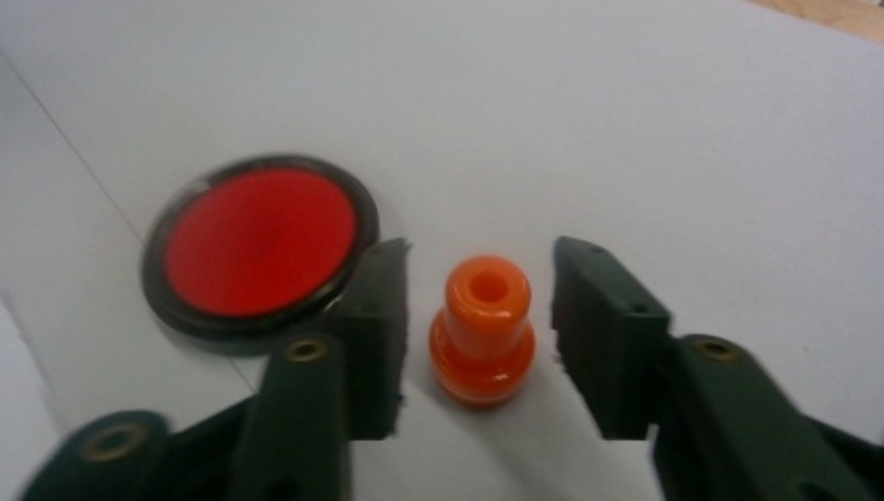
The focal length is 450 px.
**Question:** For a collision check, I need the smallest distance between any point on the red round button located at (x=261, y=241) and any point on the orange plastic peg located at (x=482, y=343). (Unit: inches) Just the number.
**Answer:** 1.3

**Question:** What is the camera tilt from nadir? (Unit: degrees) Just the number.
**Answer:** 37

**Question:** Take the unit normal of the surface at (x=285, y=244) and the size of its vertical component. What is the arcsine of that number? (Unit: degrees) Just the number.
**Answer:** 89

